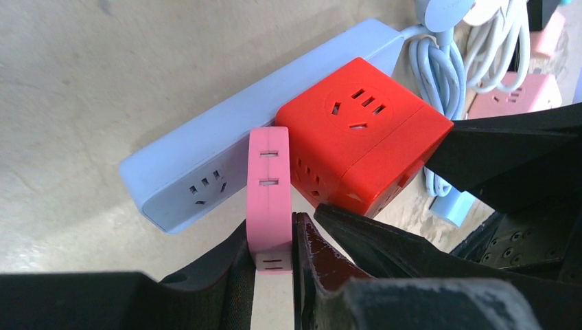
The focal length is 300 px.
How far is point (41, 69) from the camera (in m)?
0.12
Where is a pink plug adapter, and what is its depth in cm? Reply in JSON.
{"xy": [536, 96], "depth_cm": 27.9}
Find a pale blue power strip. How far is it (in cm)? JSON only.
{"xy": [184, 173], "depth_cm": 12.1}
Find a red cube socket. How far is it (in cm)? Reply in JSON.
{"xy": [368, 132], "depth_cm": 12.7}
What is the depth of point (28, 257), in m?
0.14
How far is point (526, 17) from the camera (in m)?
0.26
